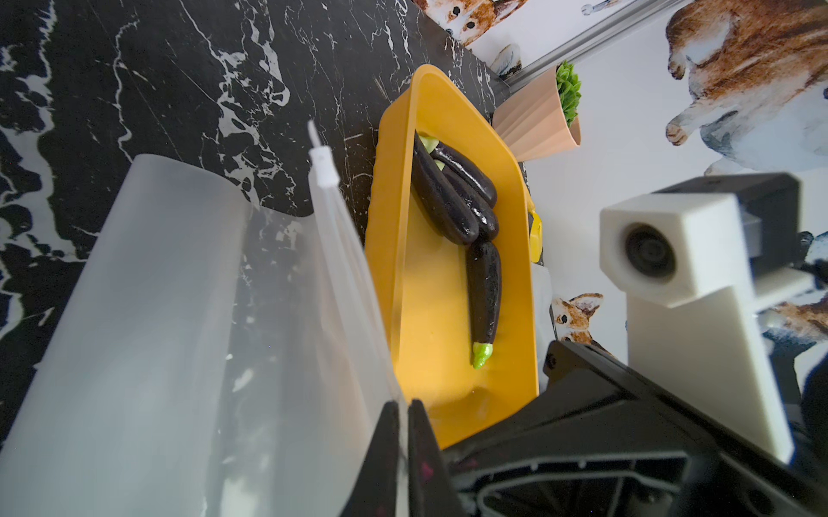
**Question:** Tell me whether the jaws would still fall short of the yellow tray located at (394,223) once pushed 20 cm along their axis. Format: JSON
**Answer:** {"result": false}

